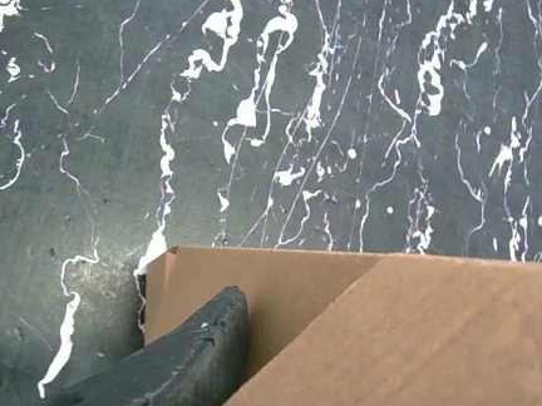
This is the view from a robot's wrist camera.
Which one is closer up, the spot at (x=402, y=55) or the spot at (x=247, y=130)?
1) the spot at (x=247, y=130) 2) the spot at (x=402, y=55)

1)

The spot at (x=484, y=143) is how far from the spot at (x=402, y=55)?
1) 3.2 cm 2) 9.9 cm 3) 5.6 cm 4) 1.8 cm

2)

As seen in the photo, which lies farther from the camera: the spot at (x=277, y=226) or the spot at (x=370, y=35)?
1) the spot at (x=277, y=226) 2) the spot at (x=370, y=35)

2)

